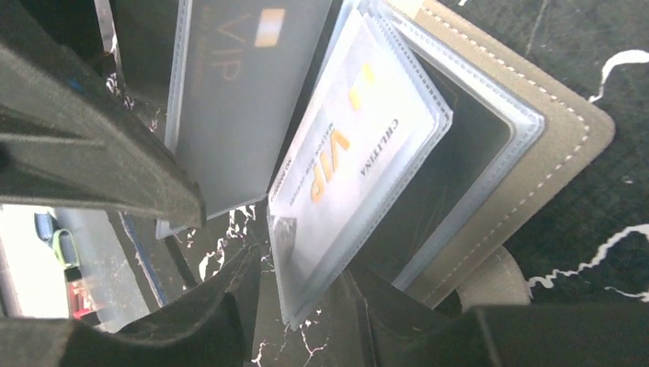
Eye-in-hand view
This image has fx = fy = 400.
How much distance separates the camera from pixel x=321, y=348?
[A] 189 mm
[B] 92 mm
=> A
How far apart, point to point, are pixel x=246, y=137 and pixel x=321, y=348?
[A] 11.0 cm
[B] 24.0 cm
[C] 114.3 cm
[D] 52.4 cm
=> A
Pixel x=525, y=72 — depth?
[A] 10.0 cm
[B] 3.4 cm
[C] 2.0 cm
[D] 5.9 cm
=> A
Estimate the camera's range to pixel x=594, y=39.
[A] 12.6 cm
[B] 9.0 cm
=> B
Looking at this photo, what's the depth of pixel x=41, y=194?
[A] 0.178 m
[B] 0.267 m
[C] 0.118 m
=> C
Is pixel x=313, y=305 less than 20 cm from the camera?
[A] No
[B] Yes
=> B
